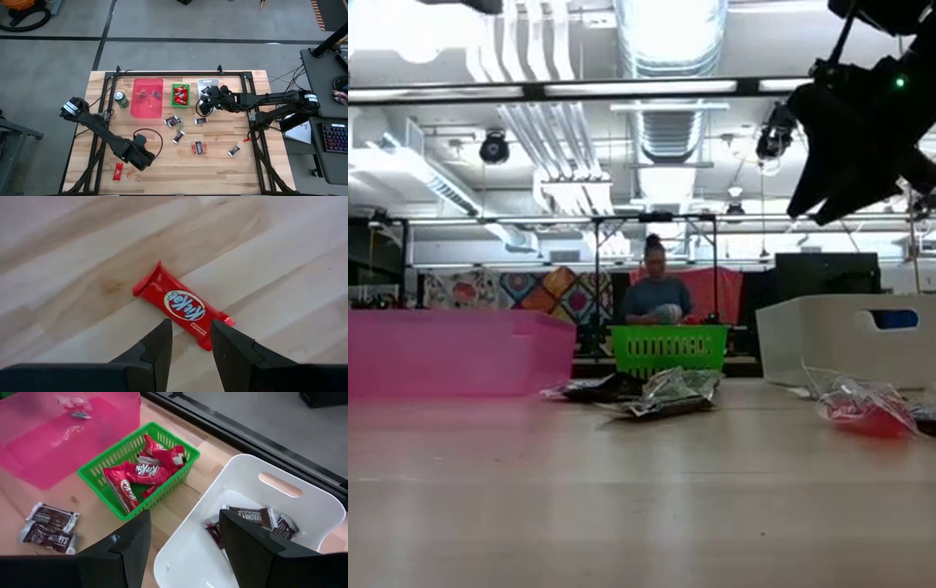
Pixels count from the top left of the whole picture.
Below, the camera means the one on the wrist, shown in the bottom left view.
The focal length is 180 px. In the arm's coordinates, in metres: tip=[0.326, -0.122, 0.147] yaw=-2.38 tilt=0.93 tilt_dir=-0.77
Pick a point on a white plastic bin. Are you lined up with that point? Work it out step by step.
White plastic bin: pixel (282, 501)
Where the gripper would land if lowered vertically: (186, 563)
Offset right in the picture ≈ 0.138 m
Offset up in the picture ≈ 0.076 m
Picture right, in the arm's axes = (cos(yaw), sin(yaw)) = (cos(-2.38), sin(-2.38)) = (-0.724, -0.690)
Picture up, in the arm's axes = (-sin(yaw), cos(yaw)) = (0.690, -0.724)
Move = offset right × picture right + offset up × picture up = 0.138 × (-0.724, -0.690) + 0.076 × (0.690, -0.724) = (-0.047, -0.150) m
Target = tip + move = (0.326, -0.122) + (-0.047, -0.150) = (0.279, -0.272) m
Distance to move = √((-0.047)² + (-0.150)²) = 0.157 m
Lined up (within 0.02 m)? 0.157 ≥ 0.02, so no
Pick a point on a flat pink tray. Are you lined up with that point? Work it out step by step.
Flat pink tray: pixel (32, 446)
Where the gripper would land if lowered vertically: (186, 563)
Offset right in the picture ≈ -0.303 m
Offset up in the picture ≈ 0.218 m
Picture right, in the arm's axes = (cos(yaw), sin(yaw)) = (cos(-2.38), sin(-2.38)) = (-0.724, -0.690)
Picture up, in the arm's axes = (-sin(yaw), cos(yaw)) = (0.690, -0.724)
Move = offset right × picture right + offset up × picture up = -0.303 × (-0.724, -0.690) + 0.218 × (0.690, -0.724) = (0.370, 0.051) m
Target = tip + move = (0.326, -0.122) + (0.370, 0.051) = (0.696, -0.071) m
Distance to move = √(0.370² + 0.051²) = 0.373 m
Lined up (within 0.02 m)? 0.373 ≥ 0.02, so no
